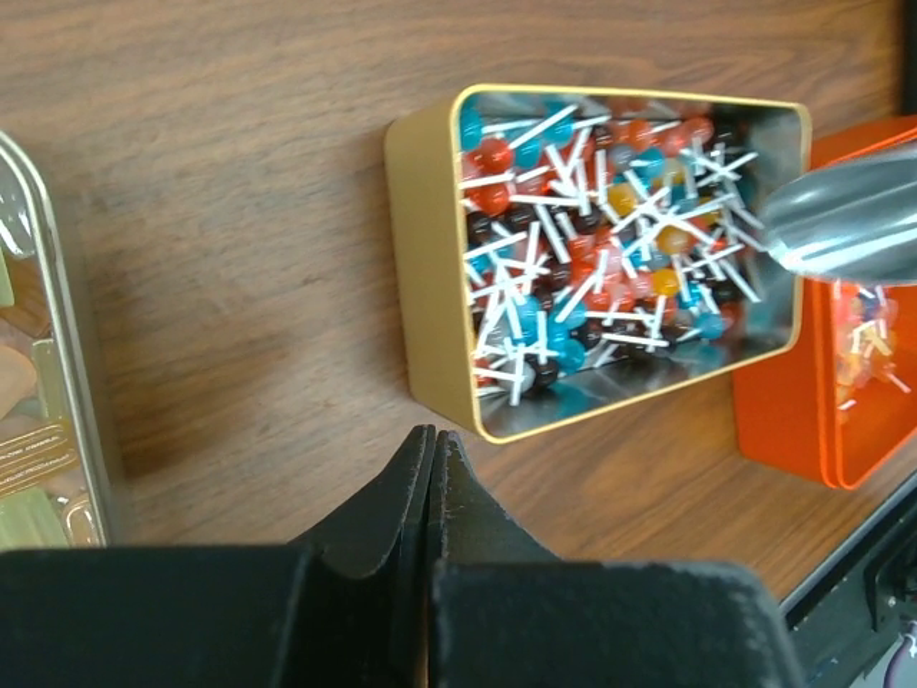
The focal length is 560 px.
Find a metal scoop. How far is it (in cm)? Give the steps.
Location: (841, 222)
Edge pixels: (838, 165), (838, 278)
Size in the image = 278 − 165 = 113 px
Physical size ≈ 4.0 cm
Depth = focal length × physical size ÷ size in the image = 560 × 4.0 ÷ 113 = 19.8 cm
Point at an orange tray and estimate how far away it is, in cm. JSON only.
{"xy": [791, 429], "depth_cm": 31.4}
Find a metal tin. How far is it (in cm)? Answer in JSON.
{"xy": [52, 314], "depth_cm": 15.9}
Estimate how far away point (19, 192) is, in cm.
15.3
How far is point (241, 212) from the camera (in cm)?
18.3
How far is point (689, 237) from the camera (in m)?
0.264
